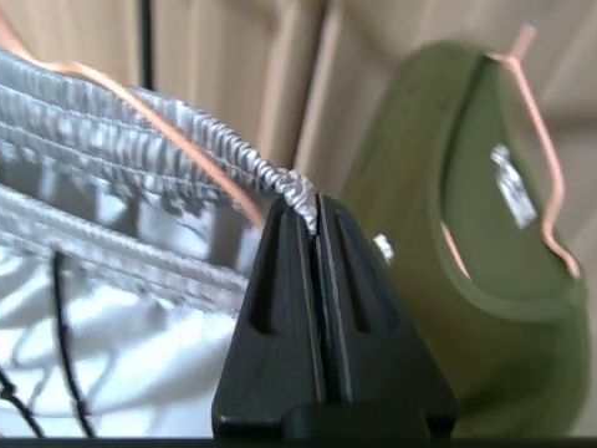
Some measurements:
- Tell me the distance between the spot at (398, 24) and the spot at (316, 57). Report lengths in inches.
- 4 in
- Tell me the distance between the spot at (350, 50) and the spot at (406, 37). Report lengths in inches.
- 3 in
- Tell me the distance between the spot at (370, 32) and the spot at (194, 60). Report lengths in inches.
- 14 in
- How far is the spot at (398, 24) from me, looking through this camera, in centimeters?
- Its depth is about 49 cm.
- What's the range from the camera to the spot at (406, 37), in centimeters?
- Depth: 50 cm.
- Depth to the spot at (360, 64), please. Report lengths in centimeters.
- Around 53 cm.
